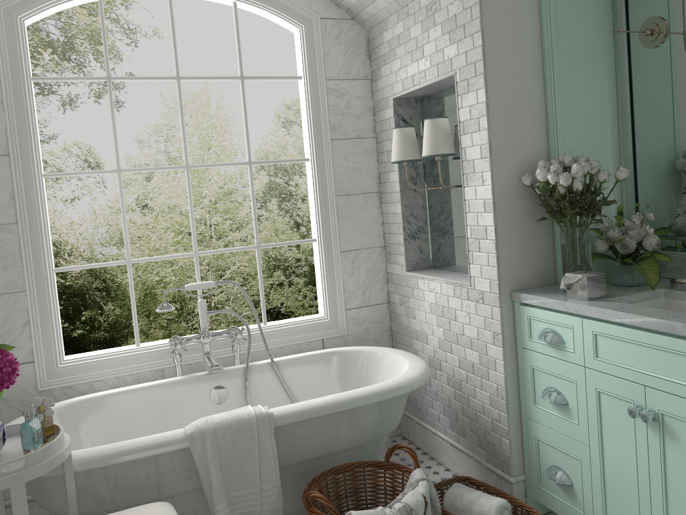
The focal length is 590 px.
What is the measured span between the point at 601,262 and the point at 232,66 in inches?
269

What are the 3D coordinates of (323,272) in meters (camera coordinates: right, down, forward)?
(-0.13, 0.26, 3.84)

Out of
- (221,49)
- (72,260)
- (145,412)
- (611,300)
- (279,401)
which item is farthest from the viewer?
(221,49)

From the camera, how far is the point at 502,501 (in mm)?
2490

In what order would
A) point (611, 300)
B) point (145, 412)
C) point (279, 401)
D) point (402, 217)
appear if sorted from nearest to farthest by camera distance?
1. point (611, 300)
2. point (145, 412)
3. point (279, 401)
4. point (402, 217)

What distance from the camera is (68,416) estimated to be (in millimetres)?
2974

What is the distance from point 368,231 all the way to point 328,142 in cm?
64

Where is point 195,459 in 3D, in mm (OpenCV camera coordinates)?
(-607, 932, 2438)

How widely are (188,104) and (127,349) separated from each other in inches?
224

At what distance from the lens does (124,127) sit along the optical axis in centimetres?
812

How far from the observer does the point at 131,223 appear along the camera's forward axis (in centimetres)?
820

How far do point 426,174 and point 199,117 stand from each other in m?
5.55

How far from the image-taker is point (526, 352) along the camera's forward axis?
2.88 meters

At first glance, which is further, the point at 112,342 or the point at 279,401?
the point at 112,342

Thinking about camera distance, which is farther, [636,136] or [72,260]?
[72,260]

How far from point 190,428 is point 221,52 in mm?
7104

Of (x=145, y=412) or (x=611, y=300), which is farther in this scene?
(x=145, y=412)

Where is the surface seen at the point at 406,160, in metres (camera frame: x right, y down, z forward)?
(0.37, -0.42, 3.46)

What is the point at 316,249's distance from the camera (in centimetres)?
387

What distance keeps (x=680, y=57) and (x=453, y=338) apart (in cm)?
179

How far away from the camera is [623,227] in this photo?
9.20 ft

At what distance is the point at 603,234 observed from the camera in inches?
112

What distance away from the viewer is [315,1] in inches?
148
